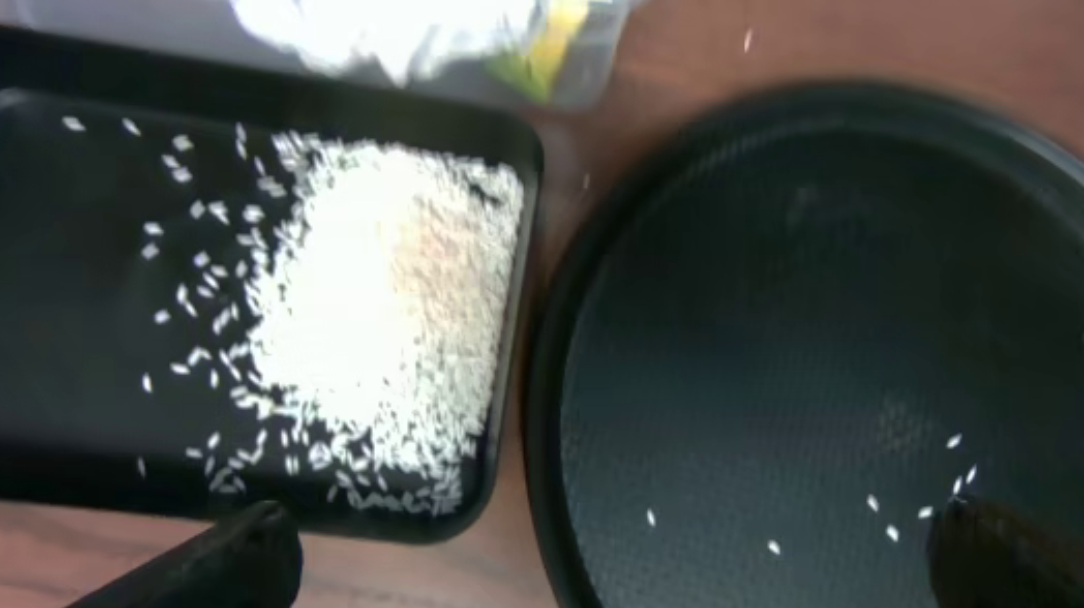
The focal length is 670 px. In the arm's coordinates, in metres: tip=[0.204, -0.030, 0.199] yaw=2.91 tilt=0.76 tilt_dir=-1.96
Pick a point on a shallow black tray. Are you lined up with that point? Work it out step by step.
Shallow black tray: at (58, 191)
Where the gripper would land if lowered vertically: (542, 508)
Offset right in the image ≈ -0.224 m
Offset up in the image ≈ 0.134 m
Image right, in the arm's axes = (cos(yaw), sin(yaw)) = (cos(2.91), sin(2.91)) = (-0.973, 0.230)
Image up, in the arm's axes = (-sin(yaw), cos(yaw)) = (-0.230, -0.973)
Move = offset right * image right + offset up * image up = -0.224 * (-0.973, 0.230) + 0.134 * (-0.230, -0.973) = (0.187, -0.182) m
New position = tip + move = (0.204, -0.030) + (0.187, -0.182) = (0.391, -0.212) m
Distance to move = sqrt(0.187^2 + (-0.182)^2) = 0.261 m
Lined up (within 0.02 m)? 0.261 >= 0.02, so no
